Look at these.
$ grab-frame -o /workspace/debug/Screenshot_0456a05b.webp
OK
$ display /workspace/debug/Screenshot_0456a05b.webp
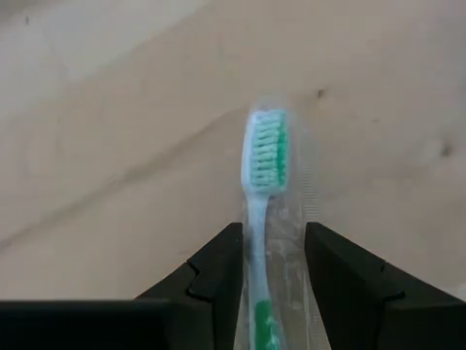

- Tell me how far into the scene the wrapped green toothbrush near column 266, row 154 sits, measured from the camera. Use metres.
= 0.105
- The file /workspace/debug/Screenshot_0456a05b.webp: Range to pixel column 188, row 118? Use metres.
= 0.120
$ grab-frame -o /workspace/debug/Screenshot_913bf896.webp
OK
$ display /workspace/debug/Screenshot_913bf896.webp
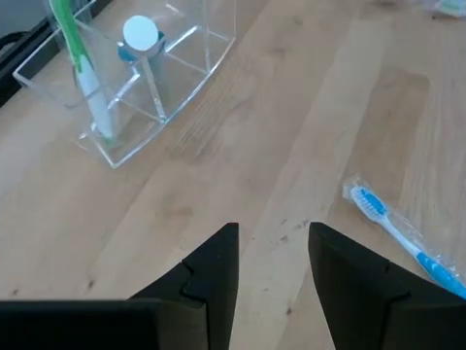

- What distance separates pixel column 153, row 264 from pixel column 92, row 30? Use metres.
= 0.256
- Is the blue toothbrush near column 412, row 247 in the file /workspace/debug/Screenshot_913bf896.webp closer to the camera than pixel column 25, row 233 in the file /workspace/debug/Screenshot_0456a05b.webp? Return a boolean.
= False
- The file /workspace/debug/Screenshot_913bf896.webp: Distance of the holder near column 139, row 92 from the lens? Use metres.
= 0.295
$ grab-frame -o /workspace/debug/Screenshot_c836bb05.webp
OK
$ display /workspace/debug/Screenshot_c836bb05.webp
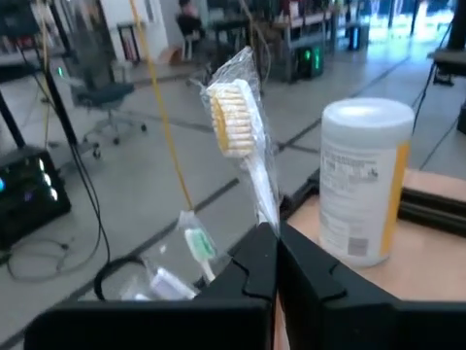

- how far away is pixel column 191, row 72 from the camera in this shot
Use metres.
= 5.075
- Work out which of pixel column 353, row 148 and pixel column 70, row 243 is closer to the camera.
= pixel column 353, row 148
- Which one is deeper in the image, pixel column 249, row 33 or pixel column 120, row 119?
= pixel column 249, row 33
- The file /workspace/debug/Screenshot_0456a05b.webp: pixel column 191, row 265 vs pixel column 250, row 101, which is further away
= pixel column 250, row 101
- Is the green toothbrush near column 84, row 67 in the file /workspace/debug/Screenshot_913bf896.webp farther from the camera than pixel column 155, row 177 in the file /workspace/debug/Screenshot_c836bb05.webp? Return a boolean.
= False
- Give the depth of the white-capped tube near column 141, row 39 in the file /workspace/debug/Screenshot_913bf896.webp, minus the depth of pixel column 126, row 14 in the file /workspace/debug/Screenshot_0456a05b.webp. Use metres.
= 0.082
